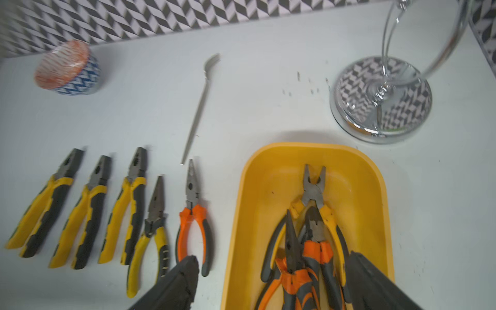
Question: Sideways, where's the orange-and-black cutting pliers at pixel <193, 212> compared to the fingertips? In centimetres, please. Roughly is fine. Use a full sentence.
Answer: Seen from the wrist camera, the orange-and-black cutting pliers at pixel <193, 212> is offset from the fingertips by 10 centimetres left.

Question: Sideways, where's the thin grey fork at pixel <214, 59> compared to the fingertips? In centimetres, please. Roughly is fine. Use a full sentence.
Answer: Seen from the wrist camera, the thin grey fork at pixel <214, 59> is offset from the fingertips by 11 centimetres left.

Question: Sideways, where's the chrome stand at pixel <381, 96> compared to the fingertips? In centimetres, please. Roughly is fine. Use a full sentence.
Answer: Seen from the wrist camera, the chrome stand at pixel <381, 96> is offset from the fingertips by 19 centimetres right.

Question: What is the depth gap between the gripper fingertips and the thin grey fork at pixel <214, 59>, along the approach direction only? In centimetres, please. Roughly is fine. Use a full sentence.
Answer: In the gripper's forward direction, the gap from the tips to the thin grey fork at pixel <214, 59> measures 37 centimetres.

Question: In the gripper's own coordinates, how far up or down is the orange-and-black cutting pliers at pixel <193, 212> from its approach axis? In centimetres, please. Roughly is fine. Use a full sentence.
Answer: The up/down offset of the orange-and-black cutting pliers at pixel <193, 212> from the tool axis, in the end effector's frame, is 9 centimetres down.

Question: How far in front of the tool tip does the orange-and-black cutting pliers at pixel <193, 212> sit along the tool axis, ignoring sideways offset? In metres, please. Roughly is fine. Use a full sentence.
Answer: In the pointing direction, the distance still to close between the jaws and the orange-and-black cutting pliers at pixel <193, 212> is 0.14 metres.

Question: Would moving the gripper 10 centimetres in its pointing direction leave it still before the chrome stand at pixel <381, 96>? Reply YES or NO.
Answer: YES

